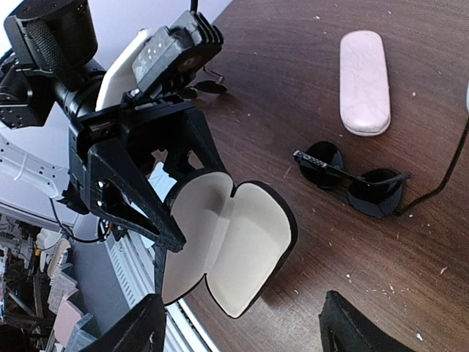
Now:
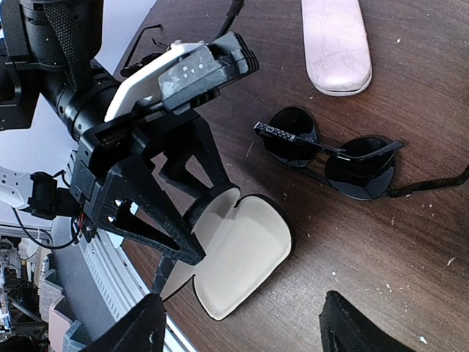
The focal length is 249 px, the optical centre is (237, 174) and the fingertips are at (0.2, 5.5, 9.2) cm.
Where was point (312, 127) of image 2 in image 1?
[340, 158]
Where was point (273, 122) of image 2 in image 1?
[309, 151]
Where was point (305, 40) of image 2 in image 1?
[341, 88]
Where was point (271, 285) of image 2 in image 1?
[295, 284]
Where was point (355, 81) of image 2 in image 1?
[376, 124]
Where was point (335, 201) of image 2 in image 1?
[354, 218]
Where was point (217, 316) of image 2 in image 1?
[233, 314]
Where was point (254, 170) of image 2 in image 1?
[289, 189]
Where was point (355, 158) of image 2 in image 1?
[372, 184]
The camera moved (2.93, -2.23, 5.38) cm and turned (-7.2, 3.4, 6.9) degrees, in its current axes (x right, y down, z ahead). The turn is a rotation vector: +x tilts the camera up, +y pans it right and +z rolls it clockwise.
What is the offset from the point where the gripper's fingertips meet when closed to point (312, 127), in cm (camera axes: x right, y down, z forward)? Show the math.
Same point in image 1: (340, 158)
Lens distortion: too large to triangulate
Depth ~ 22.1 cm
Right of the camera ~ 6.9 cm
Down from the camera ~ -4.4 cm
Offset = (right, down, depth) - fingertips = (6.9, -4.4, 22.1) - (0.2, 5.5, 9.2) = (6.7, -9.9, 12.9) cm
Between the fingers? no
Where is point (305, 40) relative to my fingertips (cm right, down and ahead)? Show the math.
Same point in image 1: (341, 88)
Lens distortion: too large to triangulate
Depth ~ 20.7 cm
Right of the camera ~ 6.4 cm
Down from the camera ~ -12.7 cm
Offset = (right, down, depth) - fingertips = (6.4, -12.7, 20.7) - (0.2, 5.5, 9.2) = (6.2, -18.2, 11.5) cm
Between the fingers? no
